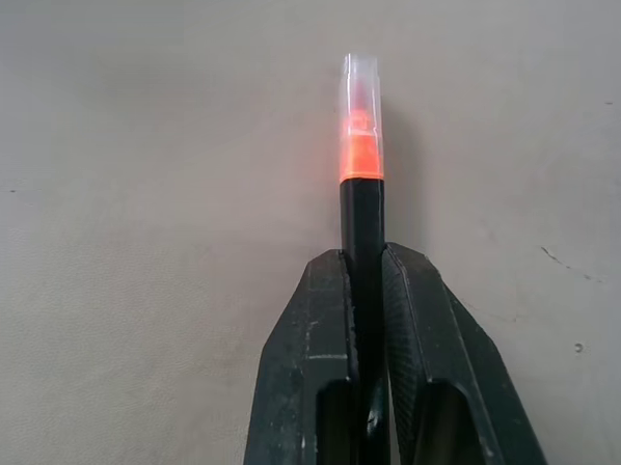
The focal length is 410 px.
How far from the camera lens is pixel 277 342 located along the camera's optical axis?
0.222 ft

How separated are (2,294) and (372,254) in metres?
0.09

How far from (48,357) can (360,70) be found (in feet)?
0.34

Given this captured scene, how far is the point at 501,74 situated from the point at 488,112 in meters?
0.01

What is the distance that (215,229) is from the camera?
0.336ft

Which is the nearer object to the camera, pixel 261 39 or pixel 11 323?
pixel 11 323

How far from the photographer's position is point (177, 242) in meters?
0.10

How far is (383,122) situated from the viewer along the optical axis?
0.12 meters

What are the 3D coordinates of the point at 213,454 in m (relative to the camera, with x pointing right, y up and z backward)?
(-0.020, -0.047, -0.086)

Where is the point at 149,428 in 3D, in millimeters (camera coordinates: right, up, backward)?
(-34, -42, -87)

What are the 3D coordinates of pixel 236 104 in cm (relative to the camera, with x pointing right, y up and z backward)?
(-2.0, 3.5, -11.3)

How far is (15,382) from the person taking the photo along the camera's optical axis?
0.09m

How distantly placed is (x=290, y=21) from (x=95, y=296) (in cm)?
9.4

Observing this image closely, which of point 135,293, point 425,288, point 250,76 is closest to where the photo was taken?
point 425,288

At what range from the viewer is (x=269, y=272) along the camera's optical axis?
100 mm

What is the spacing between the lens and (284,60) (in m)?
0.12

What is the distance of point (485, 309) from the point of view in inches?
4.09

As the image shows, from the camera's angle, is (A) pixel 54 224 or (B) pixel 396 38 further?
(B) pixel 396 38

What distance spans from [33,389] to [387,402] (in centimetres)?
7.5

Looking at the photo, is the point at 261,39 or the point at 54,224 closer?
the point at 54,224

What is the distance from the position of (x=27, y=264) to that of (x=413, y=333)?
0.09 metres

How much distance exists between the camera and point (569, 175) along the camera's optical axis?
0.12 m

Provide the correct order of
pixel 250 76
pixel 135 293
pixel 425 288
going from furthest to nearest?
pixel 250 76
pixel 135 293
pixel 425 288
